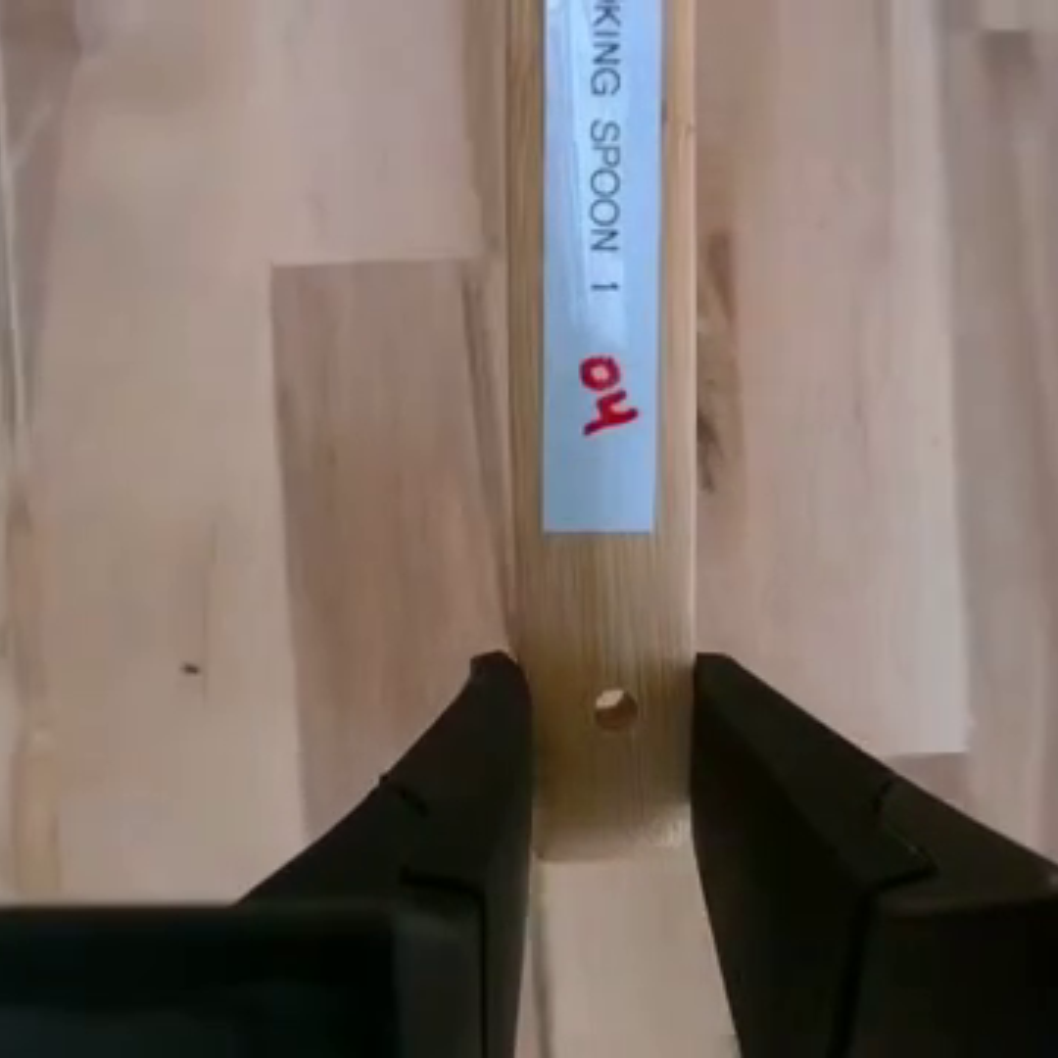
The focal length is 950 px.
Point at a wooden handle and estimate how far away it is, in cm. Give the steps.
Location: (603, 577)
Edges: (513, 429), (695, 427)
Size in the image = √((695 - 513)² + (429 - 427)²) = 182 px
Real size ≈ 1.9 cm
Depth = focal length × real size / size in the image = 950 × 1.9 / 182 = 9.9 cm
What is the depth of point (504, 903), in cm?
7.0
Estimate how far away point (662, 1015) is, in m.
0.186
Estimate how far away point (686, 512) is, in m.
0.101
